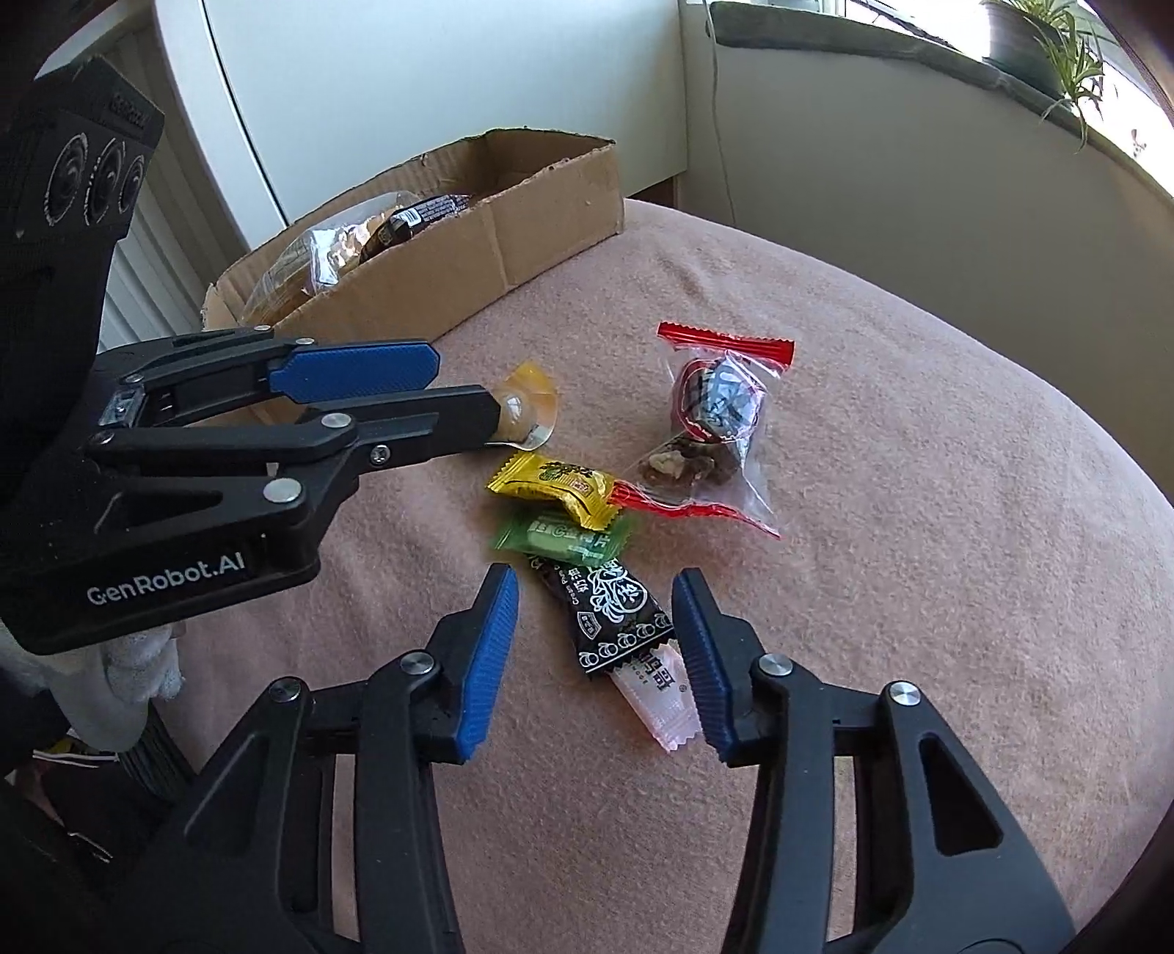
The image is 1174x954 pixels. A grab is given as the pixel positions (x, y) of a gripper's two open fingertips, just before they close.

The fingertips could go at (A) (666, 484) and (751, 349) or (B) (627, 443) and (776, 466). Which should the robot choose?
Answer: B

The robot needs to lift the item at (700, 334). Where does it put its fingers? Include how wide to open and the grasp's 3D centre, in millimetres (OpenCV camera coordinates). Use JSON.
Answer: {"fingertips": [[639, 417], [787, 444]], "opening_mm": 56, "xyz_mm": [45, -12, 160]}

